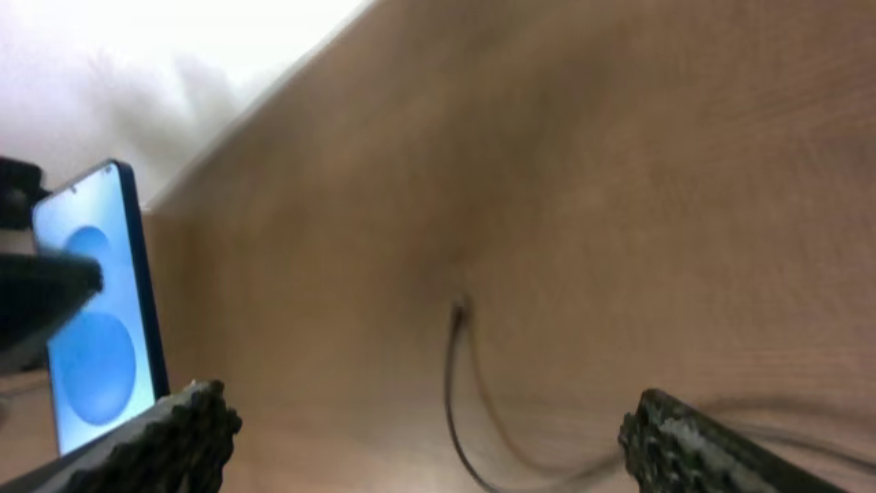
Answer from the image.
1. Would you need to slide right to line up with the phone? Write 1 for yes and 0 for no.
0
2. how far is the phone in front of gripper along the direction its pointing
9.9 centimeters
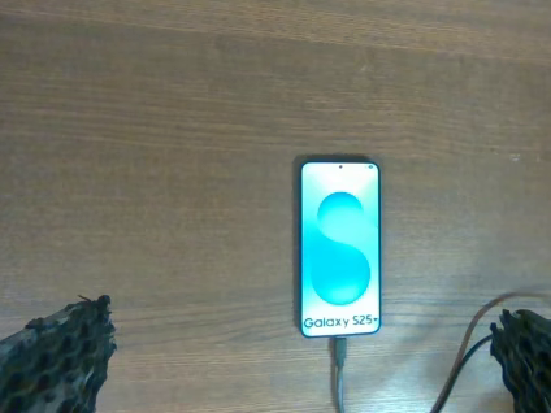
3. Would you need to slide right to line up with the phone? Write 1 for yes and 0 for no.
1
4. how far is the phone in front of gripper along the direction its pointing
26.0 centimeters
